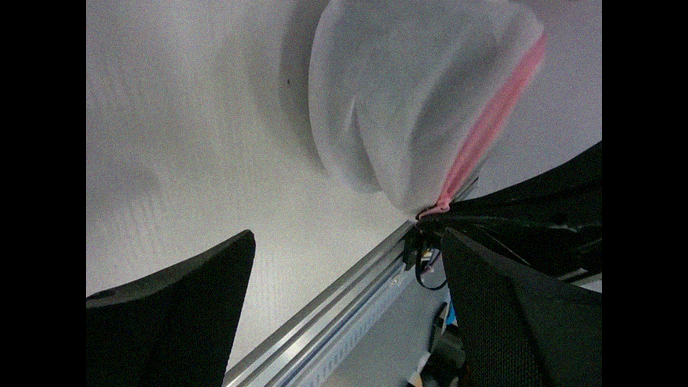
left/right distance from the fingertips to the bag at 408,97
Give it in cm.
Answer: Right by 3.6 cm
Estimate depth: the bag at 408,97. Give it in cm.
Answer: 18.1 cm
